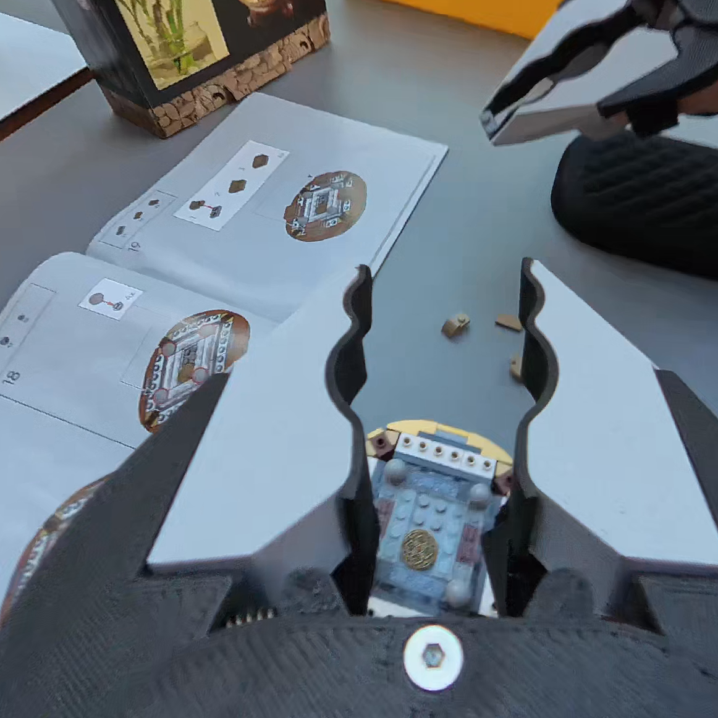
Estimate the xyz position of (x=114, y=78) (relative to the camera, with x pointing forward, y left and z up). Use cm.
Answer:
(37.4, 16.9, 20.1)

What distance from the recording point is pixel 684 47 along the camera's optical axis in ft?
0.622

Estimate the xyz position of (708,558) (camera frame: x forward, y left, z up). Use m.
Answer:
(0.058, -0.044, -0.025)

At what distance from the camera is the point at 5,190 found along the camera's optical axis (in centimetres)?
38.3

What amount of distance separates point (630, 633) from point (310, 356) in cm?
6.9

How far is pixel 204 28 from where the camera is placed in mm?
366

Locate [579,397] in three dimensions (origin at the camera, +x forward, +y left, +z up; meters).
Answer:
(0.082, -0.039, -0.007)

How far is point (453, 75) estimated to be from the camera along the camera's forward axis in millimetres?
421

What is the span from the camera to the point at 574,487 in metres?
0.069

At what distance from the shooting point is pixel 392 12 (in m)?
0.481

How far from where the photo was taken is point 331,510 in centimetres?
7.4

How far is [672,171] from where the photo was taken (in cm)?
31.8

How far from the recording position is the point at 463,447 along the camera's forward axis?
0.243 metres
